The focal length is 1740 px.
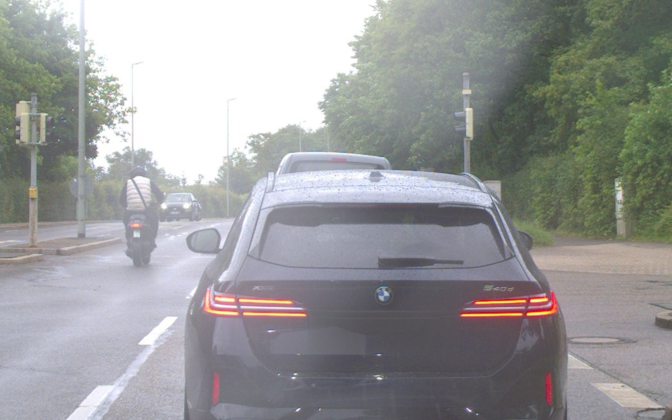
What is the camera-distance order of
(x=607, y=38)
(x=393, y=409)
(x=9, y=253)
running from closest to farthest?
1. (x=393, y=409)
2. (x=9, y=253)
3. (x=607, y=38)

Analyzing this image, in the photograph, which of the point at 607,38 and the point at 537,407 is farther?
the point at 607,38

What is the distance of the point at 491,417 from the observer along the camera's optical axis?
7521 millimetres

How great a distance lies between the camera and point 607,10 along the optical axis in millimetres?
48054

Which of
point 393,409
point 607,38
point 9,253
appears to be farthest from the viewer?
point 607,38

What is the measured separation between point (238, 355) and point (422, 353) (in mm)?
800

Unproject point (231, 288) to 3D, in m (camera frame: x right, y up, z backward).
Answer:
(-0.46, -0.34, -7.56)

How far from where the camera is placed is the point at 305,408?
7.56 meters

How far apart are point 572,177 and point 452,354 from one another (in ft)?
135

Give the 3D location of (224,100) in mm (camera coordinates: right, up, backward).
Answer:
(-493, 482, -7674)

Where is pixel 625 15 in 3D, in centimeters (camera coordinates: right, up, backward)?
(793, 529, -4759)

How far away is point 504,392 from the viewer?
7562 millimetres

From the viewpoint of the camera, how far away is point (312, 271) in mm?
7629

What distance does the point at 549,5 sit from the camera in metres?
52.5

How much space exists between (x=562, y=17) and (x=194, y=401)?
45.9 m

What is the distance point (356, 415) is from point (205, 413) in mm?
659

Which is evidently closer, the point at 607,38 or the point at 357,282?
the point at 357,282

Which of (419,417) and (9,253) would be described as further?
(9,253)

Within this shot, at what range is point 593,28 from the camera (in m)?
51.8

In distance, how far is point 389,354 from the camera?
7529mm

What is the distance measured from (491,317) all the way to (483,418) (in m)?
0.44

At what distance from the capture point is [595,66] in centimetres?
4848

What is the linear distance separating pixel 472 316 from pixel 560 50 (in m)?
49.6
